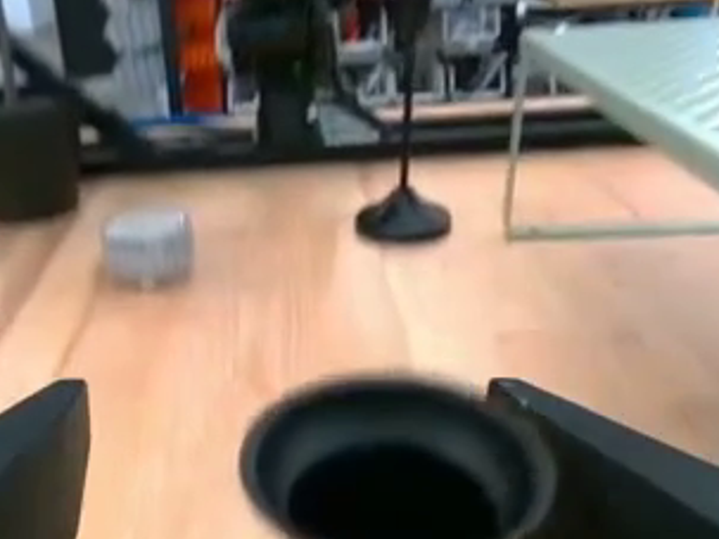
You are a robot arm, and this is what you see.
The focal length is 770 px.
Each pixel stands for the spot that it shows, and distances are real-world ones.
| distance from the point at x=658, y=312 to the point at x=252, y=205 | 0.309 m |
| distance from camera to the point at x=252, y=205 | 0.628 m |
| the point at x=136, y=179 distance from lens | 0.694 m |
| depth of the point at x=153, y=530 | 0.299 m |
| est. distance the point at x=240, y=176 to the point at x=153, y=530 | 0.437 m |
